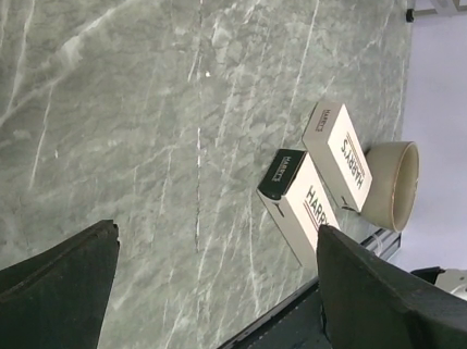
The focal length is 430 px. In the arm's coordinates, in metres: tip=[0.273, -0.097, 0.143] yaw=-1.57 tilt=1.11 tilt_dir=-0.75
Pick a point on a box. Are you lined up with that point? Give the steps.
Box: at (292, 190)
Where the gripper would land if lowered straight down: (20, 187)
Error right in the image ≈ 0.247 m
Error up in the image ≈ -0.034 m
Image right, in the arm's axes = (cos(yaw), sin(yaw)) = (cos(-1.57), sin(-1.57)) = (0.001, -1.000)
Image up, in the arm's axes = (-sin(yaw), cos(yaw)) = (1.000, 0.001)
Move = error right × image right + error up × image up = 0.247 × (0.001, -1.000) + (-0.034) × (1.000, 0.001) = (-0.034, -0.247) m
Target = tip + move = (0.273, -0.097) + (-0.034, -0.247) = (0.239, -0.344) m
Length of the move = √((-0.034)² + (-0.247)²) = 0.249 m
Lined up (within 0.02 m)? 0.249 ≥ 0.02, so no
